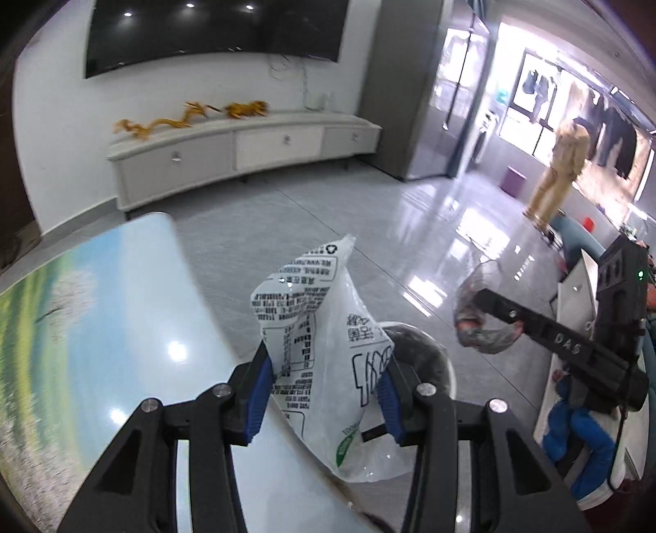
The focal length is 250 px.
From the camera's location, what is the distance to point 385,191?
5.385 ft

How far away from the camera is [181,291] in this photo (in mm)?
249

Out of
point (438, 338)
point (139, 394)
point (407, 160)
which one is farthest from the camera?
point (407, 160)

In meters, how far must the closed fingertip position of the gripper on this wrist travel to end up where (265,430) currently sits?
0.109

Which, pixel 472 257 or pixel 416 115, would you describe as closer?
pixel 472 257

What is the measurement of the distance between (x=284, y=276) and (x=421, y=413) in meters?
0.074

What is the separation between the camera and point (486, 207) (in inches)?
77.53

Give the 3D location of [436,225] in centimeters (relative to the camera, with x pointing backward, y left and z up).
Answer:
(-143.7, -69.0, 31.6)

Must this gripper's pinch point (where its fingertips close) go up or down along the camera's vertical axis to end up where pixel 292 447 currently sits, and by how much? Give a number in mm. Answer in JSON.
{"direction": "down", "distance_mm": 101}

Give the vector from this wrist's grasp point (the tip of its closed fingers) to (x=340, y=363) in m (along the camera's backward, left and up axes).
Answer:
(0.042, -0.006, 0.003)

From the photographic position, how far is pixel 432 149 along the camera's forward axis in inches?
69.20

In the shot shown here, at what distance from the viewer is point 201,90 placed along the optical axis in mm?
959

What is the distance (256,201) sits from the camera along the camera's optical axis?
1.259 m

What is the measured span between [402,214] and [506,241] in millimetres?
945

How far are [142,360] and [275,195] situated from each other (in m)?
1.272

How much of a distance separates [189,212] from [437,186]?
1.951 m

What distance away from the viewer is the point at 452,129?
69.61 inches

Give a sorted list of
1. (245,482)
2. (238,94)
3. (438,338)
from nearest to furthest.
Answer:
(245,482) → (438,338) → (238,94)

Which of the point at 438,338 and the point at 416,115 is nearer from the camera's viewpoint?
the point at 438,338

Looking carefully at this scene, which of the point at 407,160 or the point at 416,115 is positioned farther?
the point at 407,160

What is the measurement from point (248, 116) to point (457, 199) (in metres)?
1.741

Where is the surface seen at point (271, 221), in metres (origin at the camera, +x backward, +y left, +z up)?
(-1.153, 0.254, 0.260)

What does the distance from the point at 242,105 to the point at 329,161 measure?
90.9 centimetres

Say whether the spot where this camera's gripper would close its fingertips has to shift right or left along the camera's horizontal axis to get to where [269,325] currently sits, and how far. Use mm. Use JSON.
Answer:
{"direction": "left", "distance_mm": 22}

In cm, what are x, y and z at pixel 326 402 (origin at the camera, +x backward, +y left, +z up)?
(-9.2, -0.1, -5.0)

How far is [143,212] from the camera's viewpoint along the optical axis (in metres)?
1.054

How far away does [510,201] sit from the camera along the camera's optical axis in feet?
8.039
